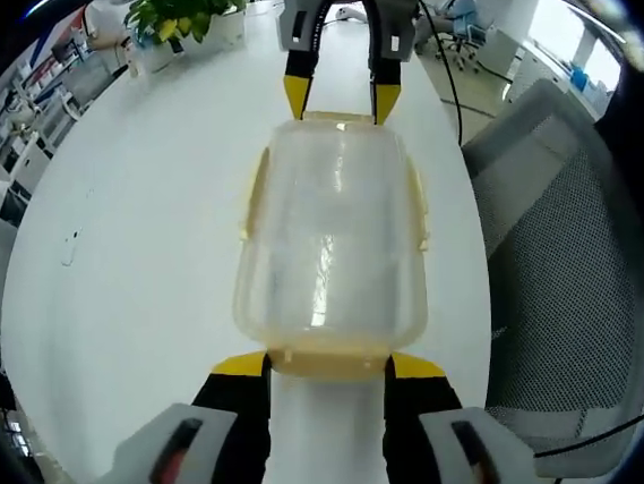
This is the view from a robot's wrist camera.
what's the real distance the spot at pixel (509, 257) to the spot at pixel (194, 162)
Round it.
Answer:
17 inches.
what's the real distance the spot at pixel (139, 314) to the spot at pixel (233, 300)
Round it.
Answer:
5 inches.
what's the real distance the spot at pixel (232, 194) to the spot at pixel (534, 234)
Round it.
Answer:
14 inches.
